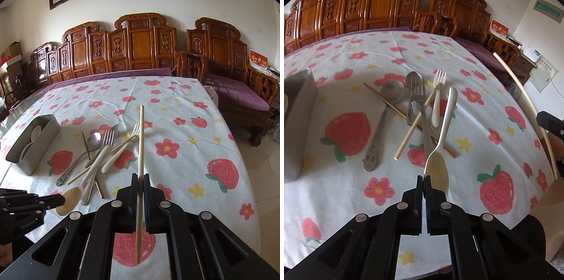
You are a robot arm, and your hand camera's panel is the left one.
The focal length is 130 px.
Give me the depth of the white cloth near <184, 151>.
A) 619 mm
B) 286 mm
B)
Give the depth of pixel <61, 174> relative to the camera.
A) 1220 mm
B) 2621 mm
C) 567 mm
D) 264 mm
D)
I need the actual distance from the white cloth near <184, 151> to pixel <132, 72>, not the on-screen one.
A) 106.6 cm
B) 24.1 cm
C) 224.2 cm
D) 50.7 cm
A)
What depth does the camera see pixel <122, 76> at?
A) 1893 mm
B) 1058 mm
B)
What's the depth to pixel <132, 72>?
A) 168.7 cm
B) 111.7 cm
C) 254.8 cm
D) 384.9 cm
B)
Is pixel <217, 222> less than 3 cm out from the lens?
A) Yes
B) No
B)
